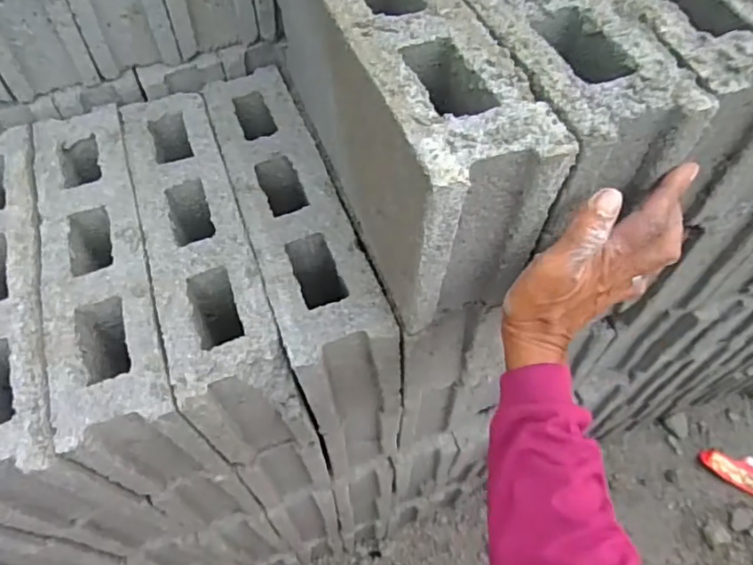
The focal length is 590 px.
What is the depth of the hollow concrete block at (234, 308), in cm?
65.2
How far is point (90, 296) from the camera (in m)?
0.59
